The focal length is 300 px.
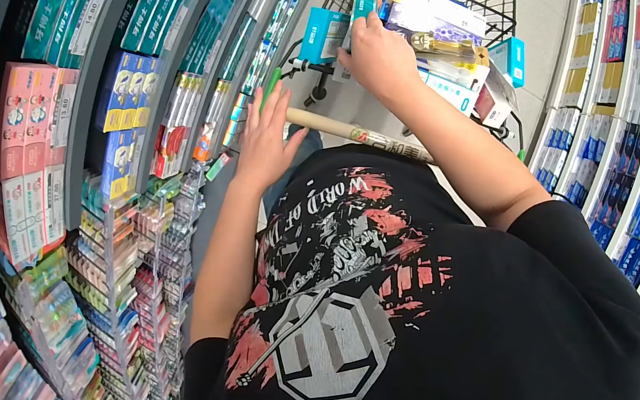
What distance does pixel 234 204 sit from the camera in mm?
430

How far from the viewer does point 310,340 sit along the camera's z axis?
0.764 ft

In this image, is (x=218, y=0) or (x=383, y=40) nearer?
(x=383, y=40)

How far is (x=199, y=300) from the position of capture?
0.381 meters

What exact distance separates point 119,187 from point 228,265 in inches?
15.34

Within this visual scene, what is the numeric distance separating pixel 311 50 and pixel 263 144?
21.6cm

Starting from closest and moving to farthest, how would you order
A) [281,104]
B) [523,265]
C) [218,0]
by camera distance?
[523,265], [281,104], [218,0]

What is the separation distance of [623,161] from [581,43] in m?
0.800

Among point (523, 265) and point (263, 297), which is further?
point (263, 297)

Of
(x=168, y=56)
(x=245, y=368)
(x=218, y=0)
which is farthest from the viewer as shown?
(x=218, y=0)

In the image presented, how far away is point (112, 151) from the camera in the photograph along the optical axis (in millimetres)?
509

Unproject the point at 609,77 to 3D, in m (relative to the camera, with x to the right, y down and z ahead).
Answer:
(1.386, -0.563, 0.811)

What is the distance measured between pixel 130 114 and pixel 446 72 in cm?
66.7

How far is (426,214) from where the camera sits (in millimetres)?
319

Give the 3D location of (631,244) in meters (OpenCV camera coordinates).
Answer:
(1.125, 0.217, 0.617)

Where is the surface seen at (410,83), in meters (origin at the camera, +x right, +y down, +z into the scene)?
(0.108, -0.142, 0.328)

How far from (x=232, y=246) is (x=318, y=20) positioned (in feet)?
1.393

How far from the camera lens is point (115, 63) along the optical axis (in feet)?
1.325

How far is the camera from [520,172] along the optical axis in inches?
11.74

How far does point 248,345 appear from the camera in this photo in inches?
9.77

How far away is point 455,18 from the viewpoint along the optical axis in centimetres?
45.5

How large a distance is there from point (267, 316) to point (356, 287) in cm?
9.3

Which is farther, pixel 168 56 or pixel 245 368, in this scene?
pixel 168 56
